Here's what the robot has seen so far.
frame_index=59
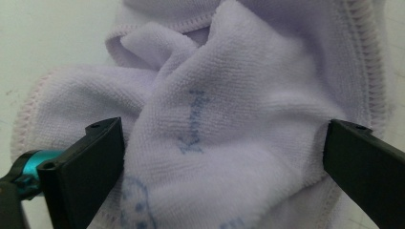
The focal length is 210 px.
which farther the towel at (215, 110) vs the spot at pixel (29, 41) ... The spot at pixel (29, 41).
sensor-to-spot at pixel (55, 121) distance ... 3.8 in.
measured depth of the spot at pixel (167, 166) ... 3.5 in.
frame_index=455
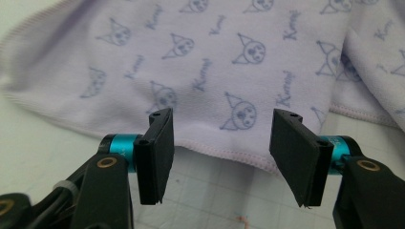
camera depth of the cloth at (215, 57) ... 6.7 in.
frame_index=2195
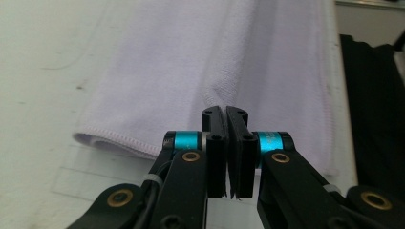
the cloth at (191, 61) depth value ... 8.5 in.
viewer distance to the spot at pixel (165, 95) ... 7.8 in.
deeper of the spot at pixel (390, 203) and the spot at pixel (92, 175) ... The spot at pixel (92, 175).
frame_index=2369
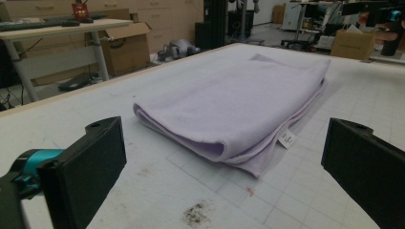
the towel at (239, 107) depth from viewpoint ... 12.9 in.
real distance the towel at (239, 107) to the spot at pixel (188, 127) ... 3.7 in.
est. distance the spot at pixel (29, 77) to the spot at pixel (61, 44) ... 25.2 in.
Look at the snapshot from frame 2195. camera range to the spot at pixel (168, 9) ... 9.7 in.
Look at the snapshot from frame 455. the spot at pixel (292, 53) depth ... 6.4 in.
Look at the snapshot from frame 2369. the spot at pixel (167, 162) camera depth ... 8.9 in.
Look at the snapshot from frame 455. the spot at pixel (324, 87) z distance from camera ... 6.0 in.
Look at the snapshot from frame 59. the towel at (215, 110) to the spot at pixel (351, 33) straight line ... 2.6 in.
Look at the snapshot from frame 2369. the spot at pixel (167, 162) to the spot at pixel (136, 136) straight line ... 2.7 in.
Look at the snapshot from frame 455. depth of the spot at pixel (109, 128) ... 6.4 in.
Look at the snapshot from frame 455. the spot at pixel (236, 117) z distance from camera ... 6.3 in.
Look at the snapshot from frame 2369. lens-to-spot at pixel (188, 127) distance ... 11.1 in.
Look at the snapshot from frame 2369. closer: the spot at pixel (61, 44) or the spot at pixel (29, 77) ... The spot at pixel (29, 77).
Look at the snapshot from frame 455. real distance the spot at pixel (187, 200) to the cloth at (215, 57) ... 4.5 in.
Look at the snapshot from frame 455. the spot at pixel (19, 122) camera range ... 6.6 in.
